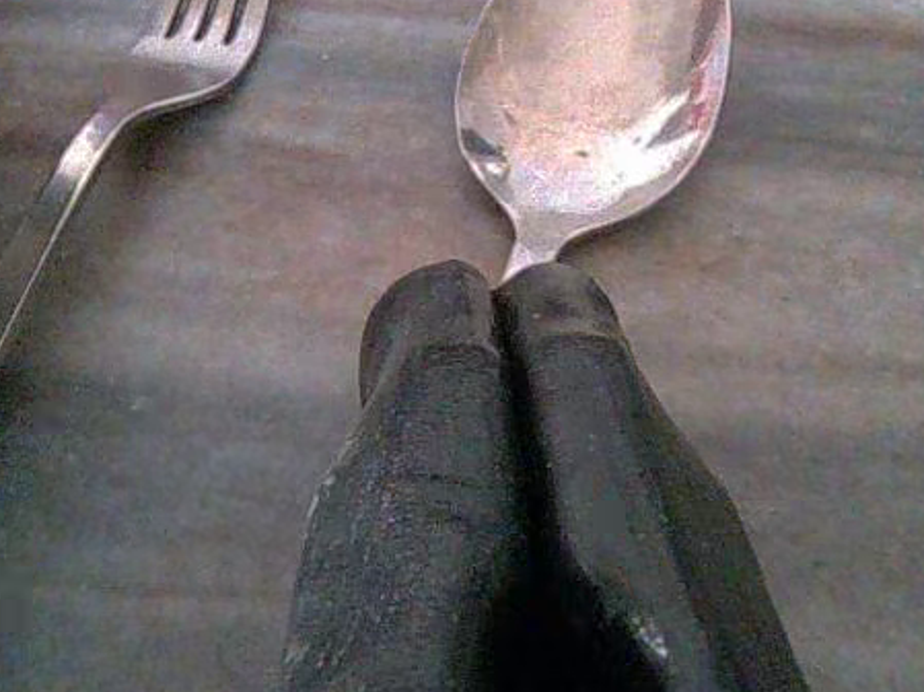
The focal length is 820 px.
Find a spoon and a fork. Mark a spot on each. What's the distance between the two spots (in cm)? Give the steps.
Spoon: at (597, 44), depth ≈ 13.1 cm
Fork: at (163, 85), depth ≈ 13.2 cm
Offset across the image ≈ 7.0 cm
Depth offset = 13.2 - 13.1 = 0.1 cm
Distance = √(offset across the image² + depth offset²) = √(7.0² + 0.1²) = 7.0 cm
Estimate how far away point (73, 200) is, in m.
0.116
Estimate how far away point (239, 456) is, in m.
0.094
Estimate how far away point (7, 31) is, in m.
0.145
